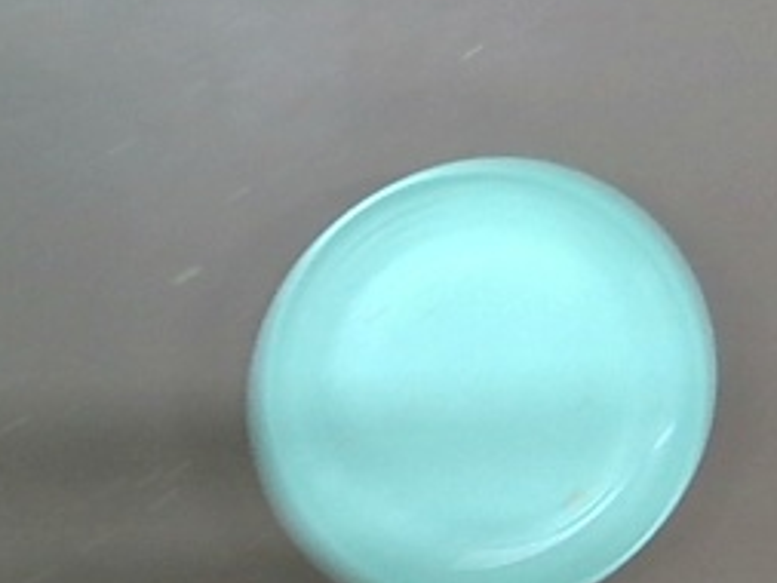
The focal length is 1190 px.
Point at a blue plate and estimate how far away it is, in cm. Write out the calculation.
Position in the image: (483, 382)
Opposite edges: (314, 559), (650, 222)
Span in pixels = sqrt((650 - 314)^2 + (559 - 222)^2) = 476 px
True span ≈ 20.6 cm
Depth = focal length * true span / span in pixels = 1190 * 20.6 / 476 = 51.5 cm
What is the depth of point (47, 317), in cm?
50.0
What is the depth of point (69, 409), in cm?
50.4
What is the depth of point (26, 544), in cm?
50.4
